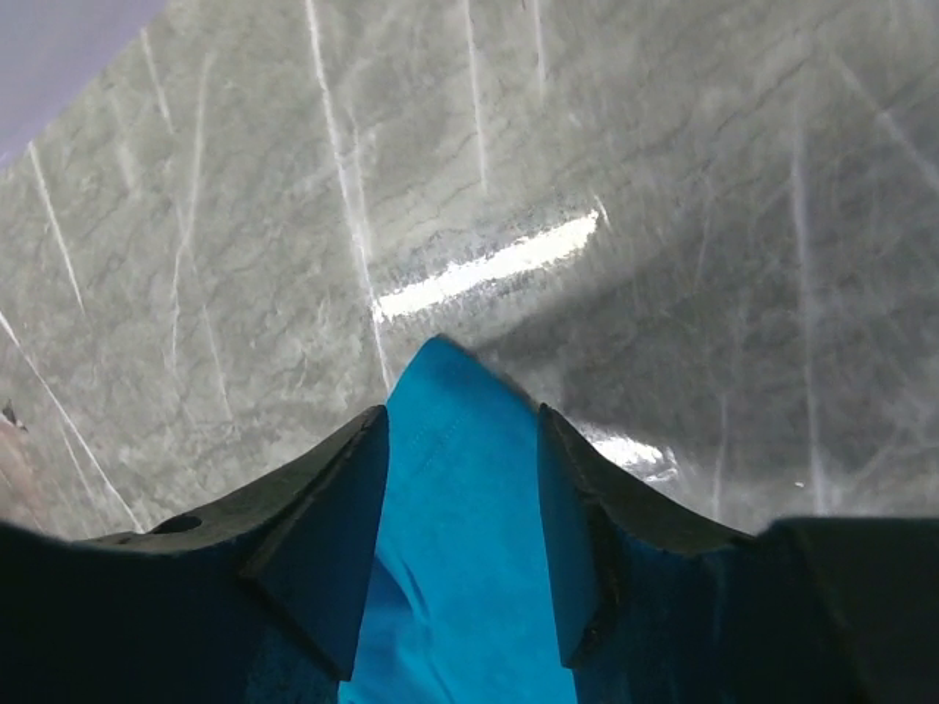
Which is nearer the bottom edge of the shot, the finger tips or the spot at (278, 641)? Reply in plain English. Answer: The spot at (278, 641) is closer to the bottom edge than the finger tips.
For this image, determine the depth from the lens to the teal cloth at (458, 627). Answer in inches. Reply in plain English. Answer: It's roughly 7.8 in from the lens.
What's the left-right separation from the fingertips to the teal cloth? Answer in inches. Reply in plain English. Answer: 0.1 in to the left or so.
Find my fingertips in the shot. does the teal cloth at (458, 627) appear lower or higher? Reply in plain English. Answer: The teal cloth at (458, 627) is lower in the shot.
